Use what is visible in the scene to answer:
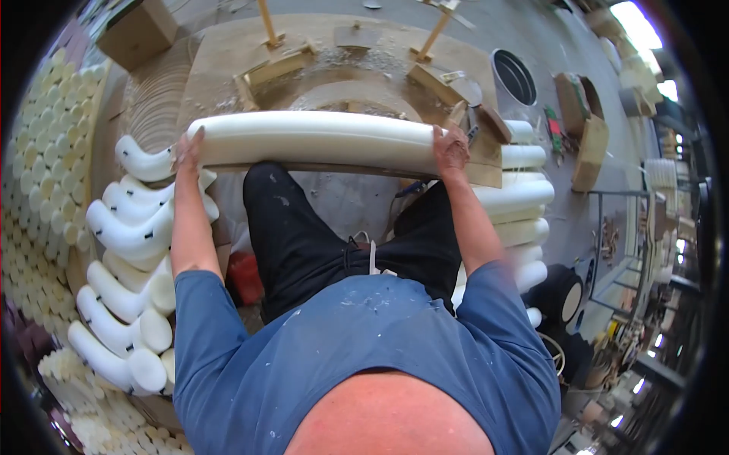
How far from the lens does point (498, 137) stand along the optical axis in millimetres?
690

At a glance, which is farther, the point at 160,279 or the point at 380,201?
the point at 380,201

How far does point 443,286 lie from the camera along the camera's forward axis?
1.758ft

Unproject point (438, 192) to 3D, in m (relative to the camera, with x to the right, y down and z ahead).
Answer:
(0.222, -0.119, 0.607)

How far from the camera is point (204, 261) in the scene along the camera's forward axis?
0.33 m

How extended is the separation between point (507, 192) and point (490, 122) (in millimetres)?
444

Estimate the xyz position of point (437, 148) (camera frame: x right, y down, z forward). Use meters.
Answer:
(0.187, -0.203, 0.491)

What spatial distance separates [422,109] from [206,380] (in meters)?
0.82

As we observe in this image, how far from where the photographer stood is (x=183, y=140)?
424mm

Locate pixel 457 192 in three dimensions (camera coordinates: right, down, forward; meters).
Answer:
(0.211, -0.091, 0.451)

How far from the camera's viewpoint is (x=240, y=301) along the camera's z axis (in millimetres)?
1013

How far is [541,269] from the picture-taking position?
1.05 metres

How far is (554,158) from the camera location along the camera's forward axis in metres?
1.18

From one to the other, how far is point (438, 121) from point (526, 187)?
27.40 inches

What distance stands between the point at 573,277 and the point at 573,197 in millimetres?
804

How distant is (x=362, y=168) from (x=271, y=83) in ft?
1.31

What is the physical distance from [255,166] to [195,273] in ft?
0.95

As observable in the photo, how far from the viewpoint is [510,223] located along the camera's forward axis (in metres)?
1.04

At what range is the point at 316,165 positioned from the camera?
549mm
